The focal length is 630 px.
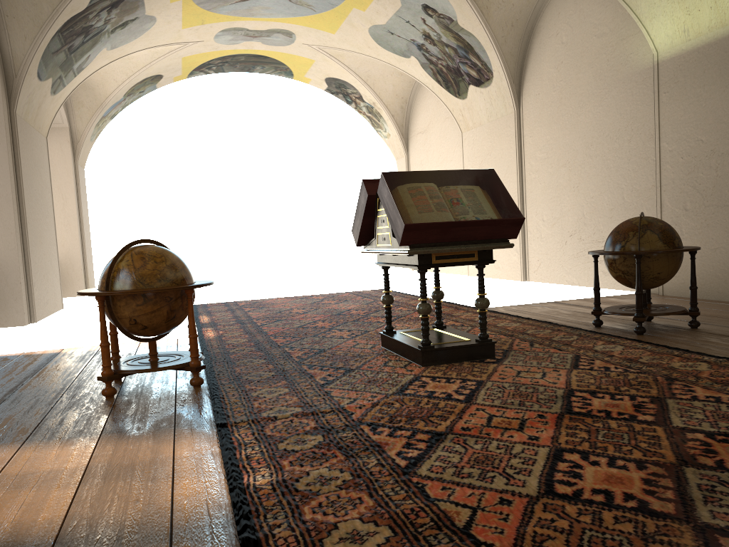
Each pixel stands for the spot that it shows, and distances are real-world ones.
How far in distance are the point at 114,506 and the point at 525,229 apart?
13.7 m

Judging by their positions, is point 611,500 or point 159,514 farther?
point 159,514

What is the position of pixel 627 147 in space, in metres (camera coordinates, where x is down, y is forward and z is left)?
(-2.62, 11.89, -4.96)

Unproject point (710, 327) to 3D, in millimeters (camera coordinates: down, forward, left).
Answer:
(504, 7600, -4162)

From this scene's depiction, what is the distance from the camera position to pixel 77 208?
65.3 ft

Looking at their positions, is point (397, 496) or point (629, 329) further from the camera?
point (629, 329)

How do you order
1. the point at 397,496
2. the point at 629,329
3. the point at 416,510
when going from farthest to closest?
1. the point at 629,329
2. the point at 397,496
3. the point at 416,510

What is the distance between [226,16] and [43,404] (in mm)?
13995

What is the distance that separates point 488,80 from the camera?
52.0 ft

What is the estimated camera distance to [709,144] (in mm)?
9961

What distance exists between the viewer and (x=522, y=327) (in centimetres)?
823

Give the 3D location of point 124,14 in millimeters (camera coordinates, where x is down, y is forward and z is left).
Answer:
(-6137, 14272, 5417)

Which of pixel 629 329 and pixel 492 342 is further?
pixel 629 329

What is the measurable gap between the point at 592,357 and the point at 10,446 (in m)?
5.09

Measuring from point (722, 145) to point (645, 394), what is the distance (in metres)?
6.69

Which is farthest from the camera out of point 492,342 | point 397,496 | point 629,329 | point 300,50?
point 300,50

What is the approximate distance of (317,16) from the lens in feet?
56.2

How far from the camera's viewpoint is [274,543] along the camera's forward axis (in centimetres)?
276

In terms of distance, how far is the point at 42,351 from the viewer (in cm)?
887

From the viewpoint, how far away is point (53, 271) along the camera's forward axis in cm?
1495

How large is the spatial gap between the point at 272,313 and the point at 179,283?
5.66 m

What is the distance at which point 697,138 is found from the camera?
1019 cm

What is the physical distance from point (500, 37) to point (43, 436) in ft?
43.4
